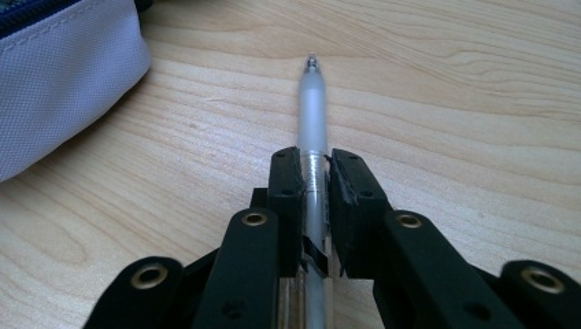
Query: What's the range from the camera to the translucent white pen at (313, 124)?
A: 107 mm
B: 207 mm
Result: A
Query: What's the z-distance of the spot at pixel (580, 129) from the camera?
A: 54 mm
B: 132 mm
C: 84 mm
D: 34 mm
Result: B
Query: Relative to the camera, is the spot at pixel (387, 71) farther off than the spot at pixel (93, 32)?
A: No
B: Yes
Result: B
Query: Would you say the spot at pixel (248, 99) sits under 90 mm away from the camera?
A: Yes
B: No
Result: B
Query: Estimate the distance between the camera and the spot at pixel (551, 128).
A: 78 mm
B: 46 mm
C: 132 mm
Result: C
